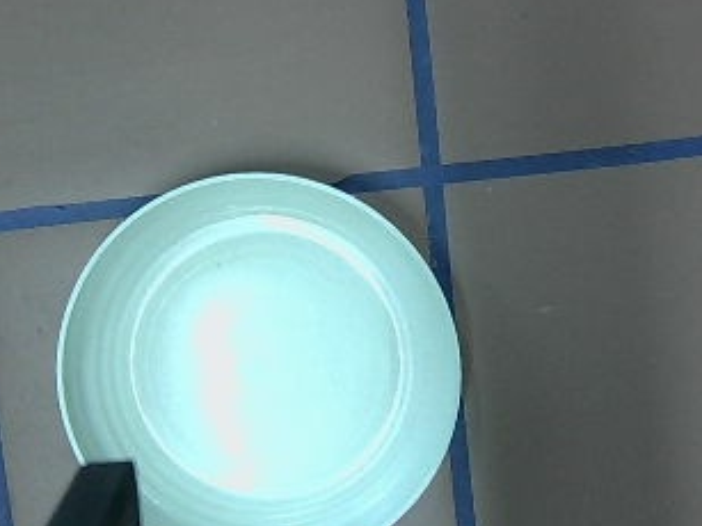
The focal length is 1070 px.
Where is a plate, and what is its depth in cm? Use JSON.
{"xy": [259, 346], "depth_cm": 53.4}
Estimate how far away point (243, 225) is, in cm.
52.6
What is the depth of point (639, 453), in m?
0.544
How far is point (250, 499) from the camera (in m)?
0.539
